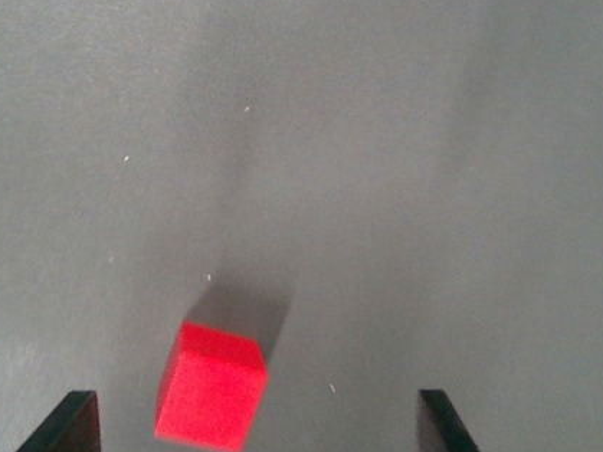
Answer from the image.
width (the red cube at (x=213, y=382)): 1.4 inches
